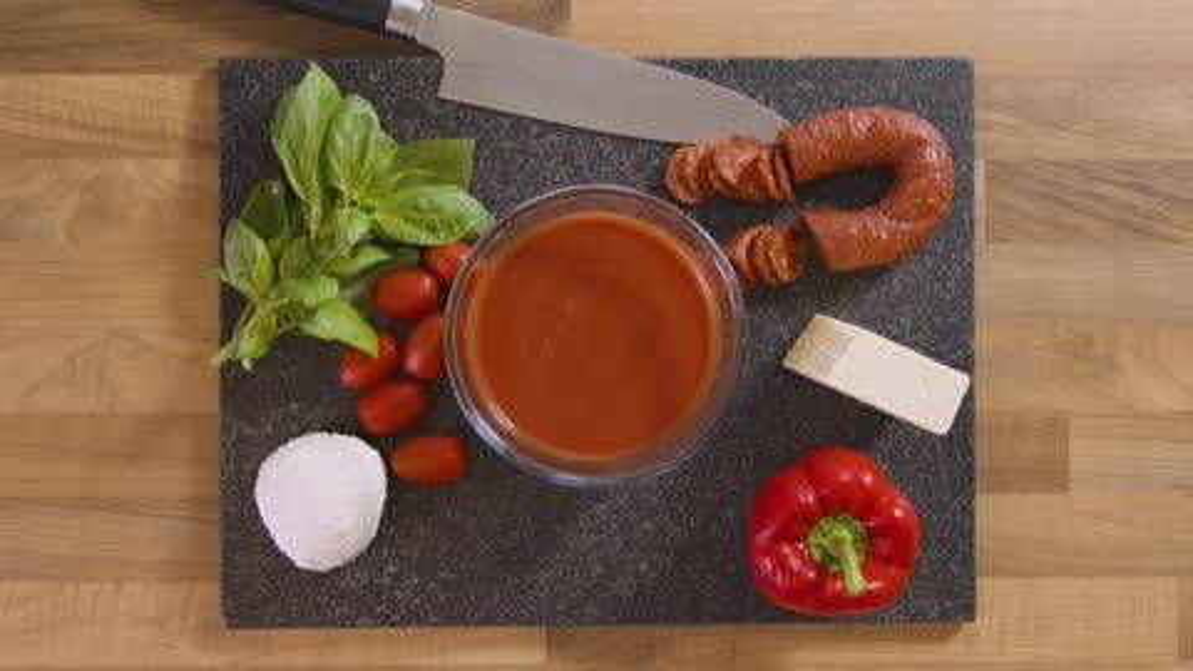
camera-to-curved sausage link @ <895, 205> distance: 1025 mm
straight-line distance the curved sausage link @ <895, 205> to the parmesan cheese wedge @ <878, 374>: 90 mm
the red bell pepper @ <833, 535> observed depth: 995 mm
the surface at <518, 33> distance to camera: 1028 mm
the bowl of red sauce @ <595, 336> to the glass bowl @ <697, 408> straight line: 65 mm
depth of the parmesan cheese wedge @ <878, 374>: 1014 mm
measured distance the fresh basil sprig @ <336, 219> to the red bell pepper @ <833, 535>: 299 mm
